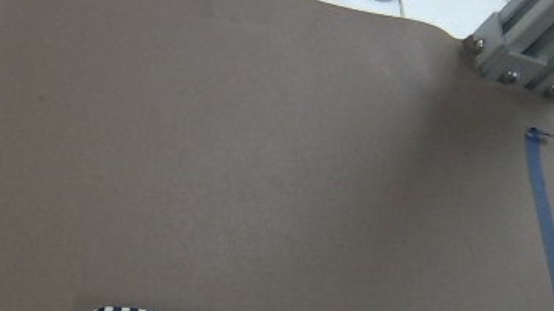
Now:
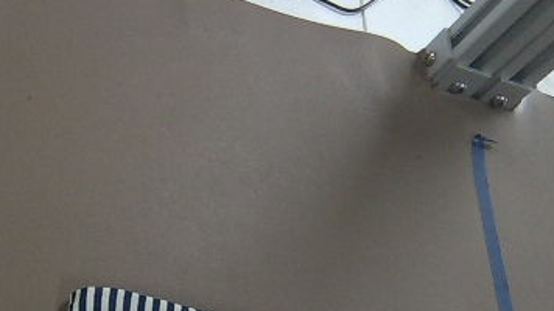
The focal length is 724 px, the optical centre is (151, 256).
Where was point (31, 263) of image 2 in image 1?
[43, 281]
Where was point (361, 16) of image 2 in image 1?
[398, 1]
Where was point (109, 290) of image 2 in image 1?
[129, 310]
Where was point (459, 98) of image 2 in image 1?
[511, 88]
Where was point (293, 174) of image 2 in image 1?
[330, 177]
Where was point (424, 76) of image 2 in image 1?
[472, 65]
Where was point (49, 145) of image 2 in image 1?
[62, 150]
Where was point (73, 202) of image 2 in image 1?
[89, 213]
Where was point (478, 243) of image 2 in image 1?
[536, 248]
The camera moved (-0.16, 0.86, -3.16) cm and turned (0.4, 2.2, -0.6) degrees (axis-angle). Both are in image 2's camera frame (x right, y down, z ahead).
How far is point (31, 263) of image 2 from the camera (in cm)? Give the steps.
Match in image 1: (43, 281)
Lens distortion: small
Corrected for the turn = (43, 281) rotated by (-0.4, -2.2, 0.6) degrees = (14, 285)
Disparity in y = 285 - 263 = 22 px
Pixels from centre = 285 - 256 = 29 px
Depth = (focal length * move down - pixels from centre * move ahead) / disparity = (724 * 0.86 - 29 * (-3.16)) / 22 = (622.64 - (-91.64)) / 22 = 714.28 / 22 = 32.5 cm
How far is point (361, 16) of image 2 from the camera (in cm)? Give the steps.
Match in image 1: (398, 1)
Lens distortion: small
Corrected for the turn = (398, 1) rotated by (-0.4, -2.2, 0.6) degrees = (369, 12)
Disparity in x = 369 - 361 = 8 px, too small to triangulate
Depth by eye: about 65.4 cm
